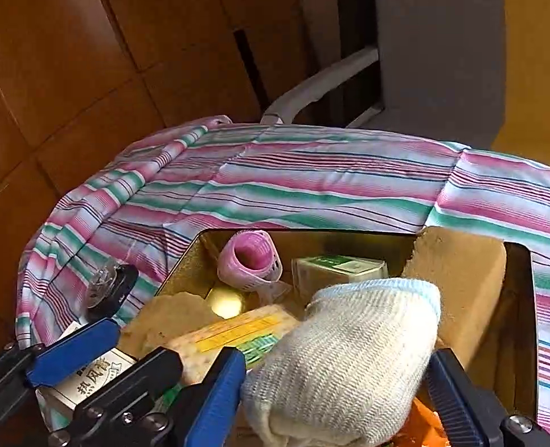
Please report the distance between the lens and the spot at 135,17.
Approximately 86.5cm.
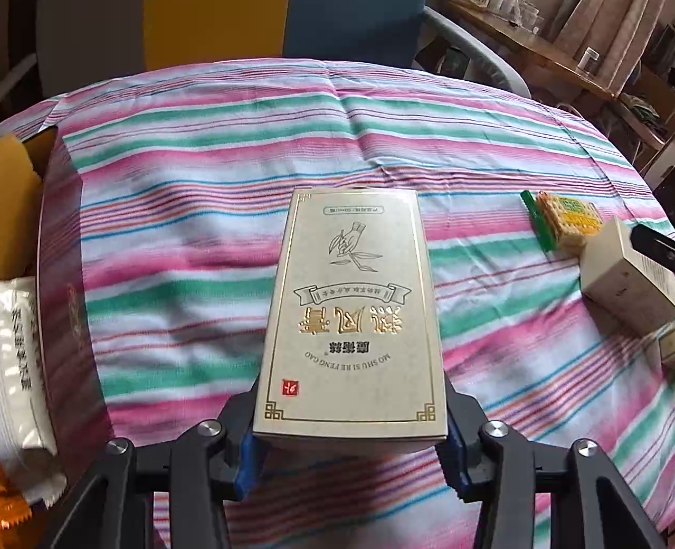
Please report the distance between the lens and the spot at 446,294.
Approximately 18.1cm.
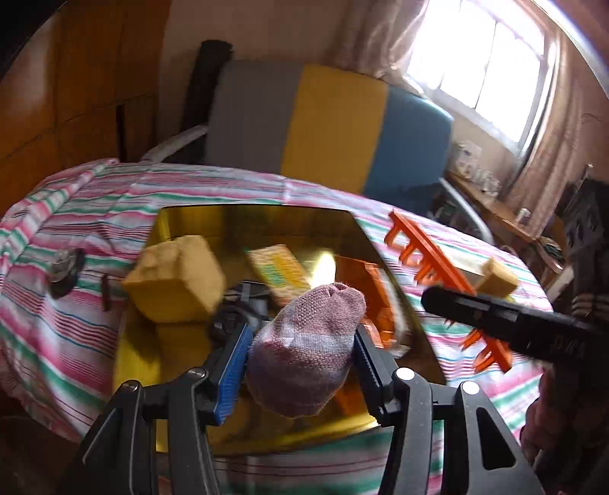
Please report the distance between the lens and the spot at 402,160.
Approximately 90.0cm.
